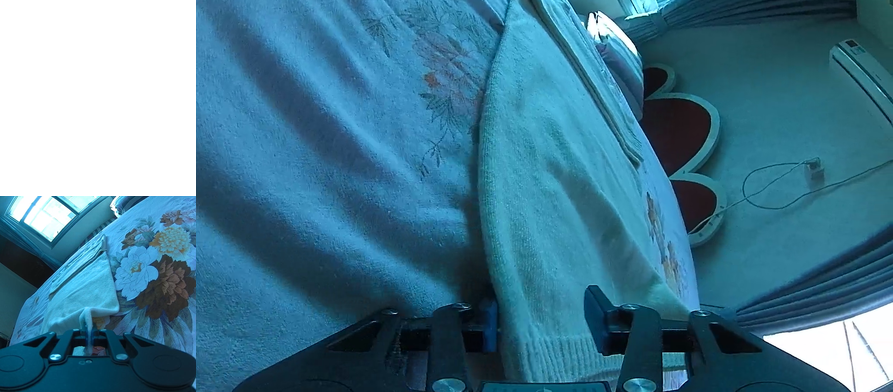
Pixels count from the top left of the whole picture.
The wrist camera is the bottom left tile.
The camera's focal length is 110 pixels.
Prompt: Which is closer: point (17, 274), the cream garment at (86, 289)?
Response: The cream garment at (86, 289).

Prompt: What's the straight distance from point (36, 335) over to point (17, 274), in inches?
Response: 105.0 in.

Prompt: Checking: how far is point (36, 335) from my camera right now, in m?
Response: 0.434 m.

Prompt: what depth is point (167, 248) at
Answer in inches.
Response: 7.6 in.

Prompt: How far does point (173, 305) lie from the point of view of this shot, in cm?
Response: 13.7 cm.

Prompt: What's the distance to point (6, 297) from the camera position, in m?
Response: 1.951 m.

